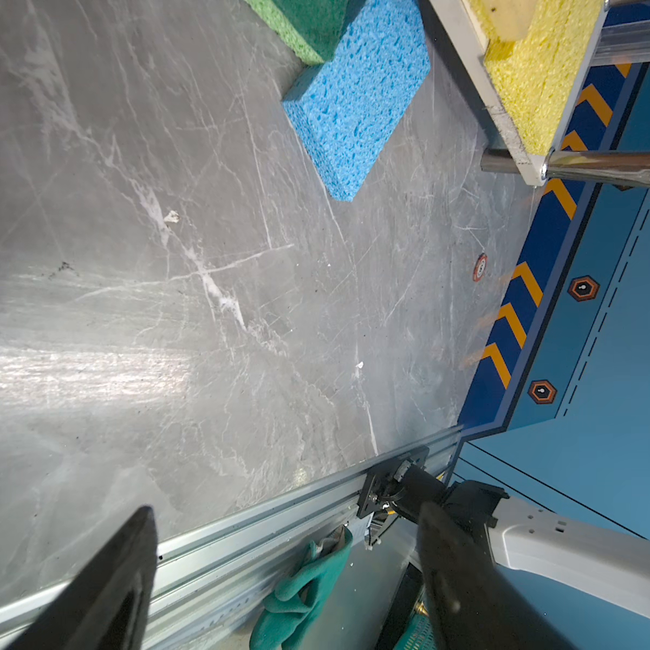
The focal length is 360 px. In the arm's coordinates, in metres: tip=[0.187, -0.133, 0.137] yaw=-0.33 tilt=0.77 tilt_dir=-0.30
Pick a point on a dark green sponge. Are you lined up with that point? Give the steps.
Dark green sponge: pixel (307, 23)
Where the gripper would land if lowered straight down: (98, 344)
Offset right in the image ~ 0.118 m
Offset up in the image ~ 0.133 m
Image right, in the arm's axes = (cos(yaw), sin(yaw)) = (cos(-0.33), sin(-0.33)) = (0.946, -0.324)
Image up, in the arm's axes = (-sin(yaw), cos(yaw)) = (0.324, 0.946)
Move = offset right * image right + offset up * image up = 0.118 * (0.946, -0.324) + 0.133 * (0.324, 0.946) = (0.155, 0.088) m
Target = tip + move = (0.187, -0.133) + (0.155, 0.088) = (0.342, -0.045) m
Length of the move = sqrt(0.155**2 + 0.088**2) = 0.178 m
Lined up (within 0.02 m)? 0.178 >= 0.02, so no
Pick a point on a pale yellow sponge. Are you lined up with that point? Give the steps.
Pale yellow sponge: pixel (531, 66)
Where the gripper would land if lowered straight down: (98, 344)
Offset right in the image ~ 0.277 m
Offset up in the image ~ 0.124 m
Image right, in the arm's axes = (cos(yaw), sin(yaw)) = (cos(-0.33), sin(-0.33)) = (0.946, -0.324)
Image up, in the arm's axes = (-sin(yaw), cos(yaw)) = (0.324, 0.946)
Move = offset right * image right + offset up * image up = 0.277 * (0.946, -0.324) + 0.124 * (0.324, 0.946) = (0.302, 0.028) m
Target = tip + move = (0.187, -0.133) + (0.302, 0.028) = (0.489, -0.105) m
Length of the move = sqrt(0.302**2 + 0.028**2) = 0.303 m
Lined up (within 0.02 m)? 0.303 >= 0.02, so no
